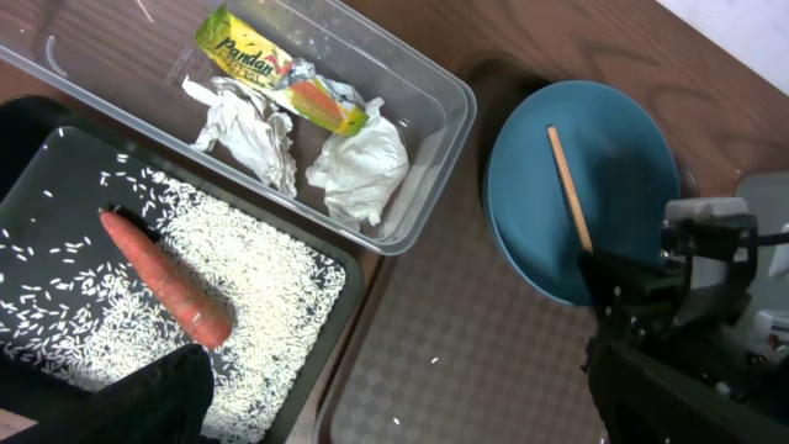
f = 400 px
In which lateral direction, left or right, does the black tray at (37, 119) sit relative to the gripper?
Easy: left.
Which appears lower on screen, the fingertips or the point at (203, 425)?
In the frame, the point at (203, 425) appears lower than the fingertips.
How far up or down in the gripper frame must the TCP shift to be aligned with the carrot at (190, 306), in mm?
You'd move 111 mm down.
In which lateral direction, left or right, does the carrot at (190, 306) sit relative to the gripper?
Easy: left.
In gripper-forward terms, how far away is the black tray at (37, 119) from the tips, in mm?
The black tray at (37, 119): 209 mm.
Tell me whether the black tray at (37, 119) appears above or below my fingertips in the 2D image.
In the 2D image, the black tray at (37, 119) is above the fingertips.
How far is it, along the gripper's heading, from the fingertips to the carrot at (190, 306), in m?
Around 0.164 m forward.
